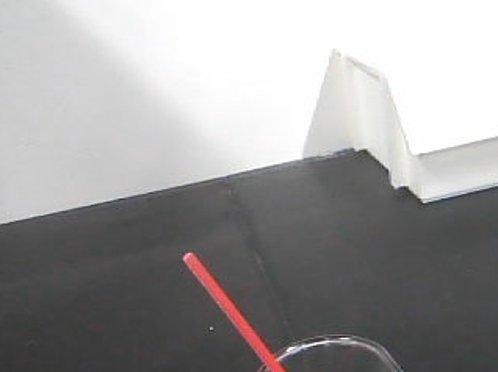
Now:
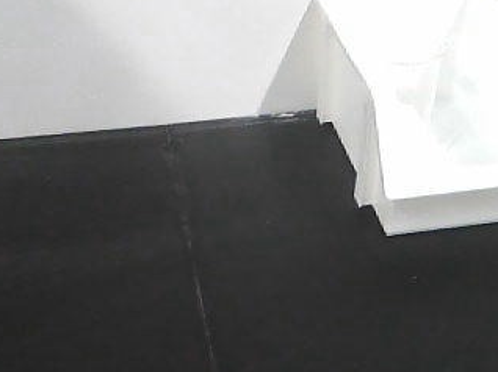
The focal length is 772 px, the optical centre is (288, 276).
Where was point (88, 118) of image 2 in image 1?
[155, 178]
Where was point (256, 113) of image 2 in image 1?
[300, 157]
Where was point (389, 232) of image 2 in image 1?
[425, 199]
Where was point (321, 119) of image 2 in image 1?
[357, 148]
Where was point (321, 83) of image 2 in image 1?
[352, 119]
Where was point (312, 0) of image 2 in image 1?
[333, 52]
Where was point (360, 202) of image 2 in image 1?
[396, 185]
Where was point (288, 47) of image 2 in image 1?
[318, 94]
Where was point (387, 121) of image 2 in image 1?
[402, 92]
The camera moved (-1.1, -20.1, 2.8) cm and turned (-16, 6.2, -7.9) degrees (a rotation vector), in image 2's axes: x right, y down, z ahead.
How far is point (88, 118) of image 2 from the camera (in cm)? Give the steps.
Same point in image 1: (155, 178)
Lens distortion: small
With the camera's turn undone = (155, 178) rotated by (16, -6.2, 7.9) degrees = (84, -87)
Shift in y = -87 - 118 = -205 px
Pixels from centre = -87 - 276 = -363 px
Depth = (focal length × move down - pixels from centre × move ahead) / shift = (772 × (-20.1) - (-363) × 2.8) / (-205) = (-15517.2 - (-1016.4)) / (-205) = -14500.8 / (-205) = 70.7 cm
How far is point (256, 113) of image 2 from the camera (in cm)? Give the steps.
Same point in image 1: (300, 157)
Lens distortion: small
With the camera's turn undone = (300, 157) rotated by (16, -6.2, 7.9) degrees = (247, -83)
Shift in y = -83 - 113 = -196 px
Pixels from centre = -83 - 276 = -359 px
Depth = (focal length × move down - pixels from centre × move ahead) / shift = (772 × (-20.1) - (-359) × 2.8) / (-196) = (-15517.2 - (-1005.2)) / (-196) = -14512 / (-196) = 74.0 cm
